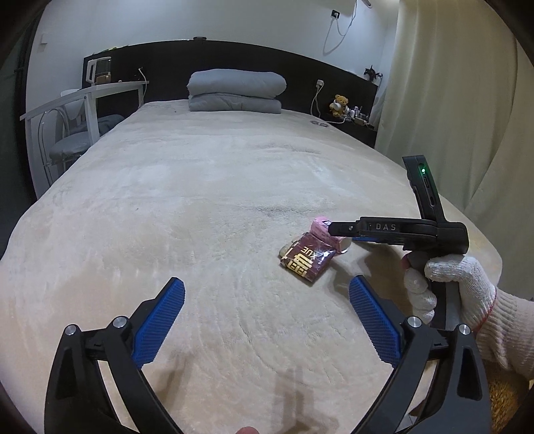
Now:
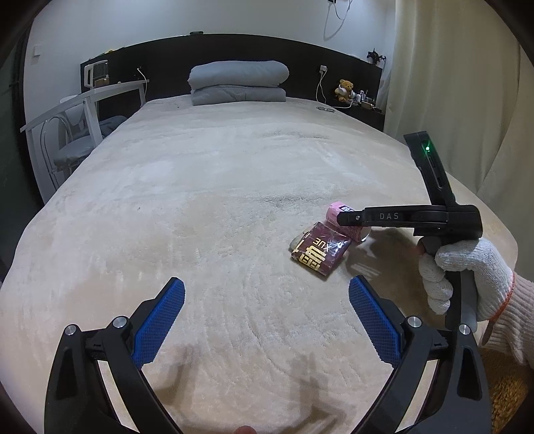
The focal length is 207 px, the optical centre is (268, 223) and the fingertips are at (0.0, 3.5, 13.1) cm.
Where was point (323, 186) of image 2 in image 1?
[313, 199]
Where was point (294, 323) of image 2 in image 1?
[282, 324]
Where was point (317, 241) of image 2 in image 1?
[305, 249]
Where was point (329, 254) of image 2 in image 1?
[315, 262]
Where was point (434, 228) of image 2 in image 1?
[424, 240]
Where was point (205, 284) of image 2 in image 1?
[199, 284]
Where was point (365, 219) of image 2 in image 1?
[360, 229]
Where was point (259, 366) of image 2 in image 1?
[248, 362]
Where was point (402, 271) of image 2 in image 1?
[386, 282]
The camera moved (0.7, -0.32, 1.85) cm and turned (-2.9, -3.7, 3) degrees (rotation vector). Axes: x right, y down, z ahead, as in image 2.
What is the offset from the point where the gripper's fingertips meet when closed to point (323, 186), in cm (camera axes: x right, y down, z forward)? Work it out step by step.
In image 1: (313, 199)
Lens distortion: small
Corrected for the turn = (313, 199) rotated by (2.9, 3.7, -3) degrees = (326, 185)
Parallax in x = 326 - 323 = 3 px, too small to triangulate
Depth: about 35.2 cm
Right of the camera: about 9.9 cm
Down from the camera: about -6.5 cm
Offset = (right, down, depth) - fingertips = (9.9, -6.5, 35.2) - (0.0, 3.5, 13.1) = (9.9, -10.0, 22.1) cm
Between the fingers? no
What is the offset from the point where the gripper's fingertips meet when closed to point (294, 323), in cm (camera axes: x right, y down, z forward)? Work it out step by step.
In image 1: (282, 324)
Lens distortion: small
Corrected for the turn = (282, 324) rotated by (2.9, 3.7, -3) degrees = (300, 311)
Parallax in y = 311 - 323 = -12 px
Pixels from centre = 311 - 223 = 88 px
Depth = (focal length * move down - pixels from centre * move ahead) / parallax = (207 * (-0.32) - 88 * 1.85) / (-12) = (-66.24 - 162.8) / (-12) = -229.04 / (-12) = 19.1 cm
Right of the camera: about 2.7 cm
Down from the camera: about 10.3 cm
Offset = (right, down, depth) - fingertips = (2.7, 10.3, 19.1) - (0.0, 3.5, 13.1) = (2.7, 6.8, 6.0) cm
Between the fingers? no
